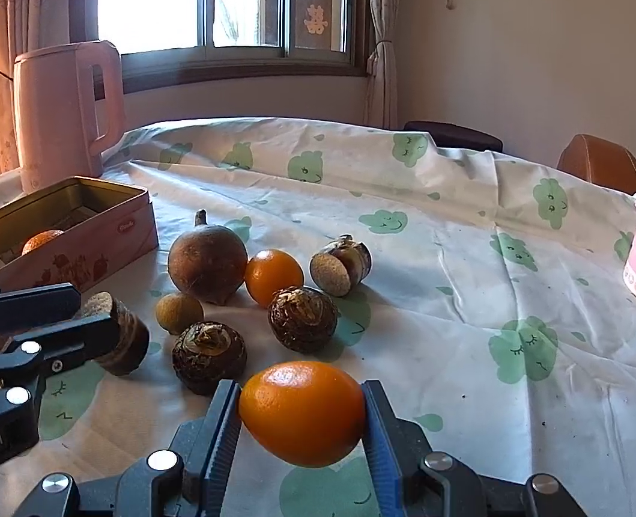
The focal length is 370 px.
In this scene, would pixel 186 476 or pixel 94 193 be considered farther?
pixel 94 193

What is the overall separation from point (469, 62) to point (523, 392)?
99.09 inches

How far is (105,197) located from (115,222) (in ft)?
0.32

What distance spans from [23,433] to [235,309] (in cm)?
15.3

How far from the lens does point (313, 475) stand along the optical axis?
0.13 metres

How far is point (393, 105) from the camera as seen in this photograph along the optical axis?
226.9 cm

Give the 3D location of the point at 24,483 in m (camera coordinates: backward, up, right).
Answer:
(-0.099, -0.095, -0.128)

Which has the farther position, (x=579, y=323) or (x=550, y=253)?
(x=550, y=253)

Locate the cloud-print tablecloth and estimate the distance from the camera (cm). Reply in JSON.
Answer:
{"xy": [563, 391], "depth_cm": 16.5}

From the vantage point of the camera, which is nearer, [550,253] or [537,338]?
[537,338]

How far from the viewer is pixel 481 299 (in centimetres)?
23.5

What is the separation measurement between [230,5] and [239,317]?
174.5cm

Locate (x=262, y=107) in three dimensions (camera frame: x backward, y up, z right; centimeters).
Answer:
(-165.4, 72.9, -25.4)

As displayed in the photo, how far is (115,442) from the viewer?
0.13 meters

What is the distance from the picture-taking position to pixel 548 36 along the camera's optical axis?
65.58 inches

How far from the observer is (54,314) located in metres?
0.14

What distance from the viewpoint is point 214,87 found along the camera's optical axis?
140.3 centimetres

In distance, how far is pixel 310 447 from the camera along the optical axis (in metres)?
0.09
